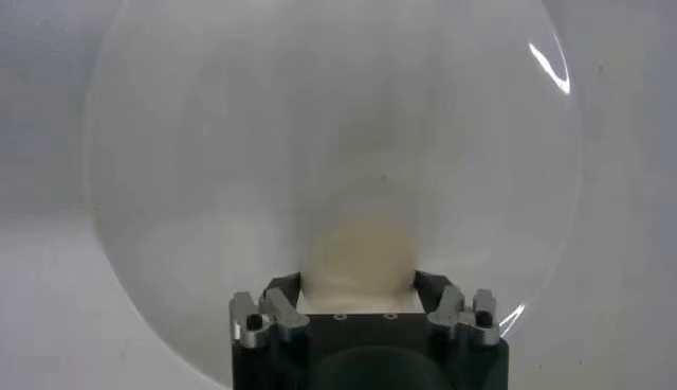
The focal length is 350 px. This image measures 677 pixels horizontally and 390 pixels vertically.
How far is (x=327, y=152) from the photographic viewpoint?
22.2cm

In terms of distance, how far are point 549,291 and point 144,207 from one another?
300mm

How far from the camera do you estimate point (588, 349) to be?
297 mm

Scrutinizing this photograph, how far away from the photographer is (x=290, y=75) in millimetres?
211

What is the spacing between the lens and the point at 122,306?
207 mm

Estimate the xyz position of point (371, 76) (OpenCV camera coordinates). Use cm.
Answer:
(2.0, -7.9, 22.3)

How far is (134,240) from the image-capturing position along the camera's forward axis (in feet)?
0.634

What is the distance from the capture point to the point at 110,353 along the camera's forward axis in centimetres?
20.8

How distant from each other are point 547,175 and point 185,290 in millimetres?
255

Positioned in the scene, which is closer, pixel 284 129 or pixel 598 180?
pixel 284 129

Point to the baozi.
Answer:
(359, 255)

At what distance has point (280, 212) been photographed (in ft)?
0.722

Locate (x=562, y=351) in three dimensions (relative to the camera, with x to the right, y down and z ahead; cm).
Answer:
(18.6, 12.6, 29.0)

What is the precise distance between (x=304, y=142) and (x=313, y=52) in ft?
0.179

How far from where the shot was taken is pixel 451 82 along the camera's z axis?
23.5 centimetres

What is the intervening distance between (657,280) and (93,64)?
0.458 metres

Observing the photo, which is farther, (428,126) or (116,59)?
(428,126)

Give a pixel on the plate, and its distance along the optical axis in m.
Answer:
(213, 160), 0.206 m

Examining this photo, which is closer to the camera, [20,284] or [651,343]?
[20,284]
